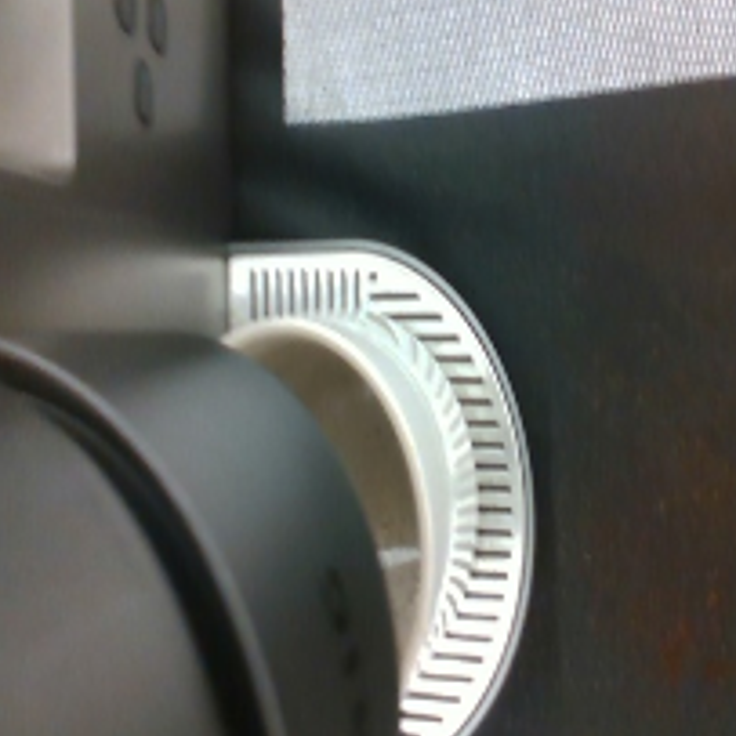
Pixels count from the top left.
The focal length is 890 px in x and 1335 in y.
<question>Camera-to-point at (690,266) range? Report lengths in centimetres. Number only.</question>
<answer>35.6</answer>
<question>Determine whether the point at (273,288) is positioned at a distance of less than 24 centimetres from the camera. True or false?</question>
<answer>false</answer>
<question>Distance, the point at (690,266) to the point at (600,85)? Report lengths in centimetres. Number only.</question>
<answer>6.1</answer>
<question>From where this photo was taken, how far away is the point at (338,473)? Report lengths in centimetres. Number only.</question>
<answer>17.2</answer>
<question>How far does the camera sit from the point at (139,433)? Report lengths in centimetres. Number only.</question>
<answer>13.5</answer>
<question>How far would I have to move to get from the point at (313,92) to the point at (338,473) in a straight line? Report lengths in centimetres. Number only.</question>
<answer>23.9</answer>
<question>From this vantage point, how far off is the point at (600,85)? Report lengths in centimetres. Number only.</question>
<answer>36.3</answer>
